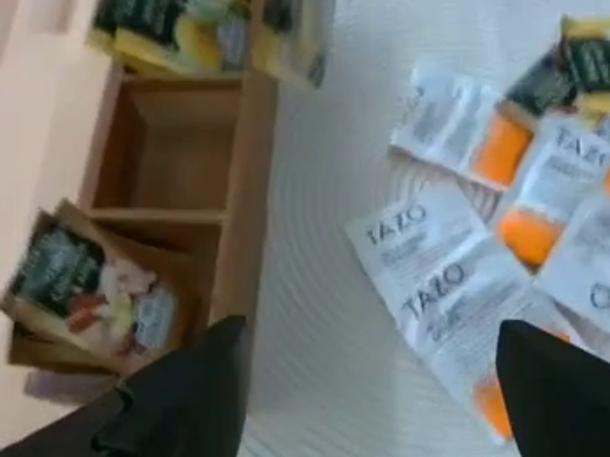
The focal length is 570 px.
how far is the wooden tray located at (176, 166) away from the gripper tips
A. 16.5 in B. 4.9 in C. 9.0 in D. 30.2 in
C. 9.0 in
